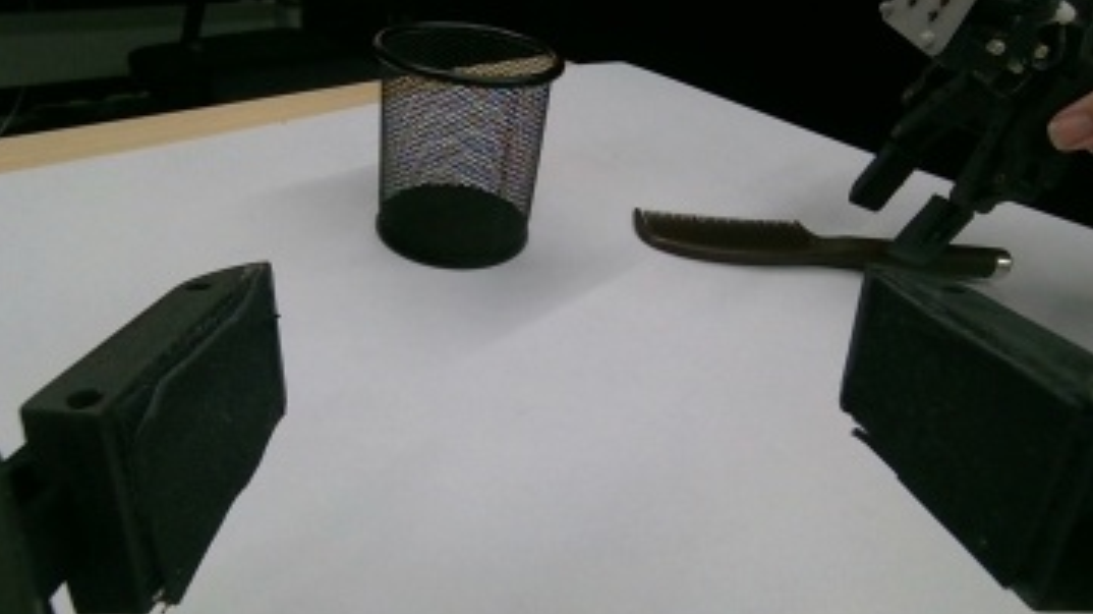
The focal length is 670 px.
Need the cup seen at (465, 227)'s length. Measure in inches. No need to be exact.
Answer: My estimate is 5 inches.
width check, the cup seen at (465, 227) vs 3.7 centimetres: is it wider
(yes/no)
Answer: Yes
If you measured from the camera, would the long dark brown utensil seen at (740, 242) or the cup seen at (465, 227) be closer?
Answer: Should be the cup.
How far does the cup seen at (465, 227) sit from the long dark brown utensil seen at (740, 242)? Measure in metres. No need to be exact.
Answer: Just about 0.17 metres.
